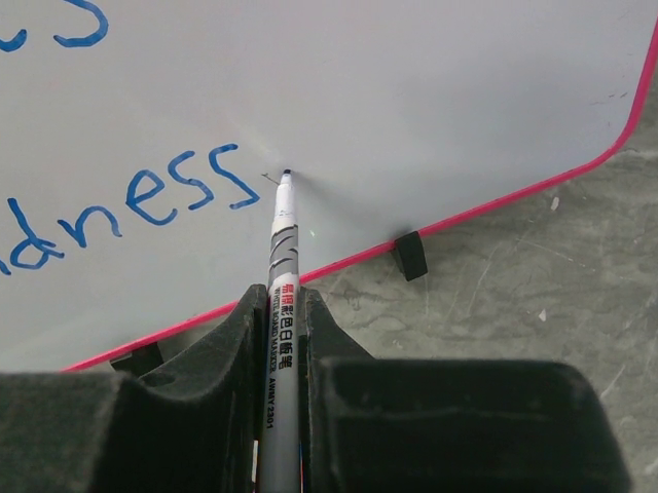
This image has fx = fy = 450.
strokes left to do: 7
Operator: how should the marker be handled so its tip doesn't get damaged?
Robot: grip firmly, press lightly
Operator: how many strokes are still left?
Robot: 7 strokes
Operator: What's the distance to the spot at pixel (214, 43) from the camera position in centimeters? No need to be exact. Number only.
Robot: 15
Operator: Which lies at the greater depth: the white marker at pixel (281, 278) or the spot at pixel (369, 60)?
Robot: spot at pixel (369, 60)
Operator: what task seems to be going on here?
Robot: writing on a whiteboard
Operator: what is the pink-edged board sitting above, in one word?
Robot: floor
